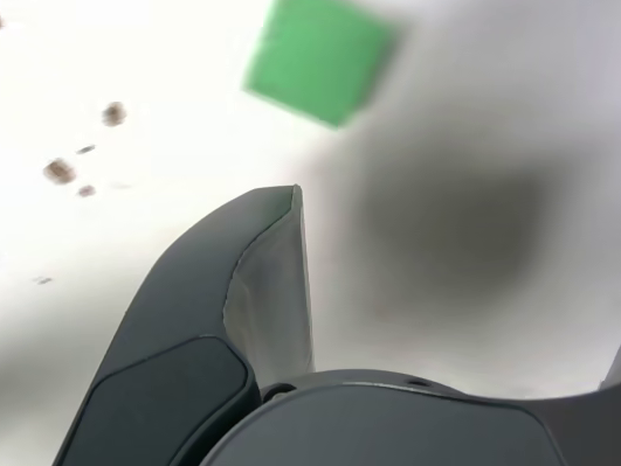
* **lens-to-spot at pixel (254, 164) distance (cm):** 21.9
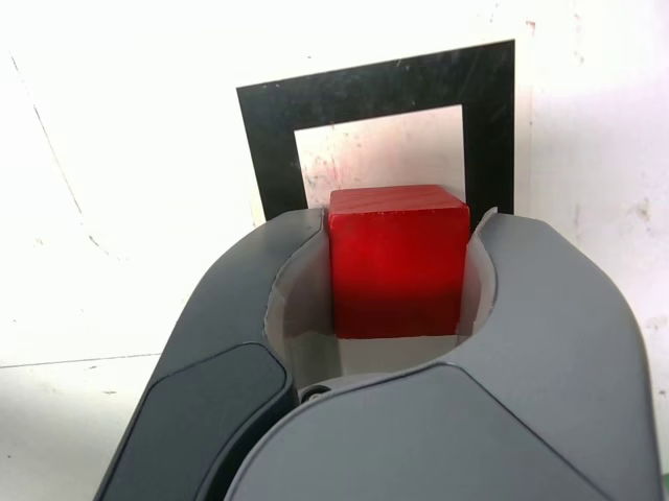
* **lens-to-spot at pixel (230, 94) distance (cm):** 14.8
